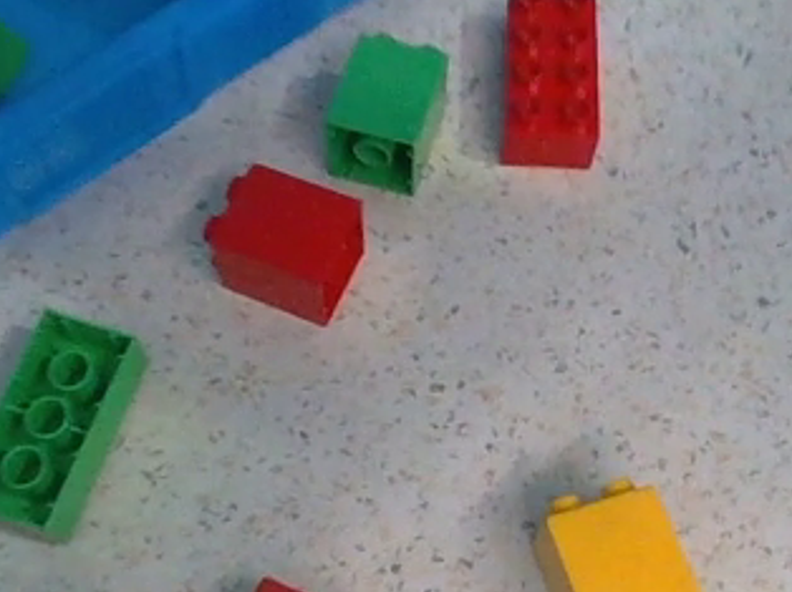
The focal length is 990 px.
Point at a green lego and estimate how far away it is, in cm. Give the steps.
Location: (34, 467)
Edges: (11, 519), (96, 326)
Apparent size = √((96 − 11)² + (519 − 326)²) = 211 px
Actual size ≈ 6.3 cm
Distance = focal length × actual size / apparent size = 990 × 6.3 / 211 = 29.6 cm
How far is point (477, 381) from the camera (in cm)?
31.4
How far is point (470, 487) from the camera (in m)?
0.30
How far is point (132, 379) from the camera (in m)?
0.30
